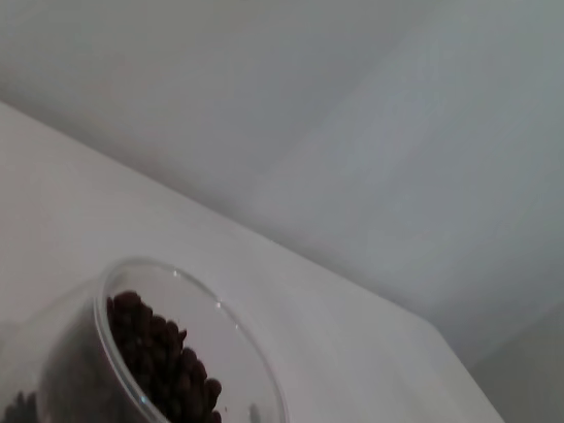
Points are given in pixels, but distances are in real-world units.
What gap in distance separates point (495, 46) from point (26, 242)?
45.9cm

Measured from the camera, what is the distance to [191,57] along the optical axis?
45.5 cm

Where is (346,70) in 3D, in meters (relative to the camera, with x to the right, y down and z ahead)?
(0.055, -0.119, 0.533)

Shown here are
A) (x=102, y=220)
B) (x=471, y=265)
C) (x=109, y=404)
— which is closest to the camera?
(x=109, y=404)

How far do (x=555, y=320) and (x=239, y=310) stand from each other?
2.717 ft

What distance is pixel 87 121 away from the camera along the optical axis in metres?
0.456

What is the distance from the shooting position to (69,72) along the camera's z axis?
1.388 ft

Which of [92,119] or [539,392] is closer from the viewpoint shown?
[92,119]

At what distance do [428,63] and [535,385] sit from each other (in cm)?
75.2

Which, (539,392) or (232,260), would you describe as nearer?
(232,260)

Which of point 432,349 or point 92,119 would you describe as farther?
point 432,349

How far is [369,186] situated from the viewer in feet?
2.188

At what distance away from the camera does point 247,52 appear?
1.557ft

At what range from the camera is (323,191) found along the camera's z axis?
639 mm

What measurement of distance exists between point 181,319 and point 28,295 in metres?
0.086

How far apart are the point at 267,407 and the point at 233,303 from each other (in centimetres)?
21.7

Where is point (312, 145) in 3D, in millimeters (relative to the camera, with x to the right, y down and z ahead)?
(29, -61, 583)

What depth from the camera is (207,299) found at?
267mm

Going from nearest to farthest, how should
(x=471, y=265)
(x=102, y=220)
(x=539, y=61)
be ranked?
(x=102, y=220) < (x=539, y=61) < (x=471, y=265)

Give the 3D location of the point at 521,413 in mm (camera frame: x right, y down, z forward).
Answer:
(416, 351, 1107)

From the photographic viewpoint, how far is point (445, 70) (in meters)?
0.589

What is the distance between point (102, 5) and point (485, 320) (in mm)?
873

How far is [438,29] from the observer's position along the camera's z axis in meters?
0.546
